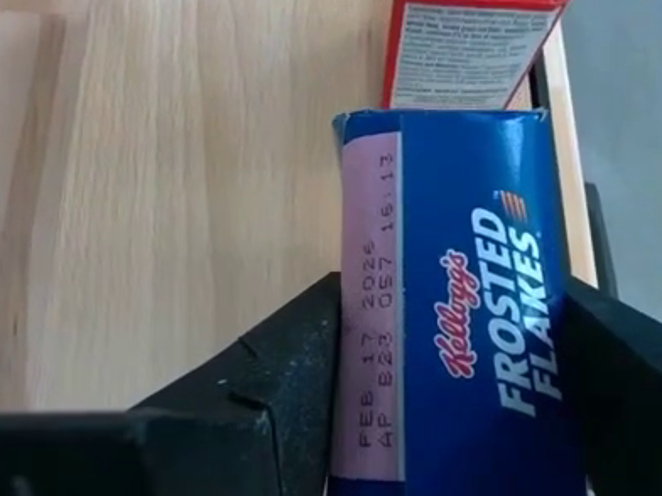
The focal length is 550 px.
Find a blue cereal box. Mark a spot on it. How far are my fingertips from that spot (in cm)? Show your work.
Where the fingertips would meet: pixel (462, 300), depth ≈ 10.9 cm
Blue cereal box: pixel (456, 441), depth ≈ 8.1 cm
Ahead = object depth − fingertip depth = 8.1 − 10.9 = -2.8 cm
Right of the fingertips ≈ -0.4 cm
Down from the fingertips ≈ 1.6 cm
Straight-line distance = √(ahead² + right² + down²) = √((-2.8)² + (-0.4)² + 1.6²) = 3.2 cm
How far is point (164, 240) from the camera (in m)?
0.210
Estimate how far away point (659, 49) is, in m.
1.373
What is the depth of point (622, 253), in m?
1.184
